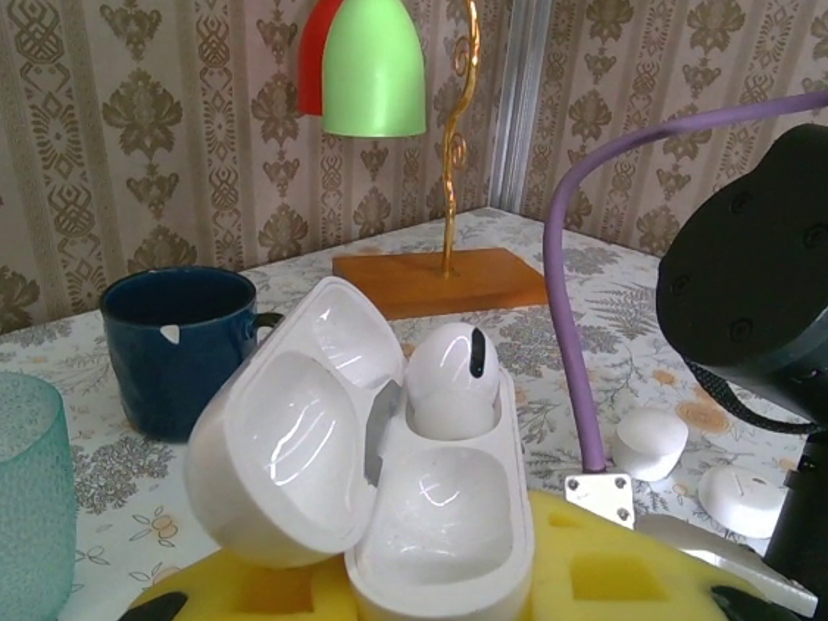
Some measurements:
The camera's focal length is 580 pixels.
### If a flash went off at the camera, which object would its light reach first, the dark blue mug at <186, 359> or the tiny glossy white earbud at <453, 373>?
The tiny glossy white earbud.

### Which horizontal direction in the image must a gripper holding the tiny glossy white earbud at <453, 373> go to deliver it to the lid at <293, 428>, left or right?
Left.

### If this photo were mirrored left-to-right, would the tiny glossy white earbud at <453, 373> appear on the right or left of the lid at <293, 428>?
Left.

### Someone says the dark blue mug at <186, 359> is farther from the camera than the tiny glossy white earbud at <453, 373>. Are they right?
Yes.

